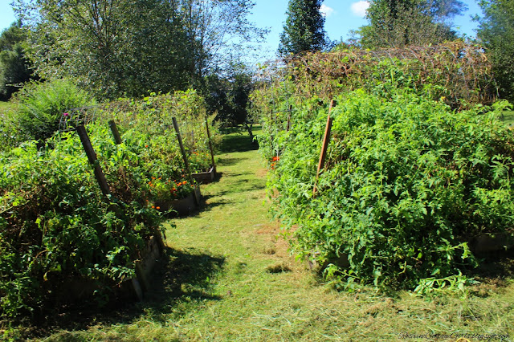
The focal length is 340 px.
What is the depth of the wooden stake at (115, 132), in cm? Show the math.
Edge pixels: (110, 120), (119, 144)
True span ≈ 32.3 cm
Apparent span = sqrt((119 - 110)^2 + (144 - 120)^2) = 26 px
Depth = focal length * true span / apparent span = 340 * 32.3 / 26 = 422.4 cm
